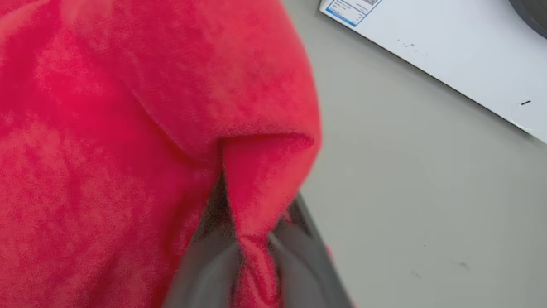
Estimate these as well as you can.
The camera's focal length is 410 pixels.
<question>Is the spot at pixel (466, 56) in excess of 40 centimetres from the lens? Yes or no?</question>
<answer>Yes.</answer>
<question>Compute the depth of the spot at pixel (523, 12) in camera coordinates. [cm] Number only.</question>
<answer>60.3</answer>
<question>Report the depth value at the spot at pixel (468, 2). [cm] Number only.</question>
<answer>65.7</answer>
